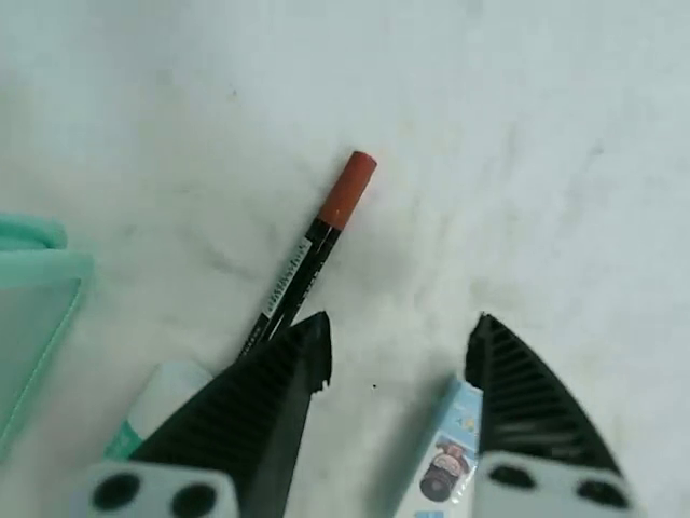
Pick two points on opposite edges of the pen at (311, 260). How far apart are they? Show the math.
True size ≈ 1.1 cm
Endpoints: (293, 250), (321, 266)
Apparent size = sqrt((321 - 293)^2 + (266 - 250)^2) = 32 px
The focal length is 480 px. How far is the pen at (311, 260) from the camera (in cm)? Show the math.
Distance from the camera = focal length * true size / apparent size = 480 * 1.1 / 32 = 16.5 cm
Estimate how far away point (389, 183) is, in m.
0.164
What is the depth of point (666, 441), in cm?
15.5
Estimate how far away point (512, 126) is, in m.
0.162
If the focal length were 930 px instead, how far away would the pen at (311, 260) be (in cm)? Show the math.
Distance from the camera = focal length * true size / apparent size = 930 * 1.1 / 32 = 32.0 cm
